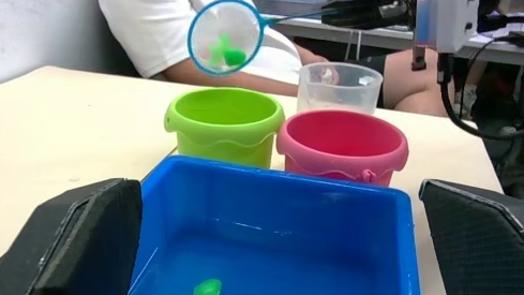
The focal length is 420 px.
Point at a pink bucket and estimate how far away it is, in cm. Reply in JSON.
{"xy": [344, 145], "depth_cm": 40.7}
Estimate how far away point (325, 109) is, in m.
0.397
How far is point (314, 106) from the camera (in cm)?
42.2
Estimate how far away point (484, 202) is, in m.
0.074
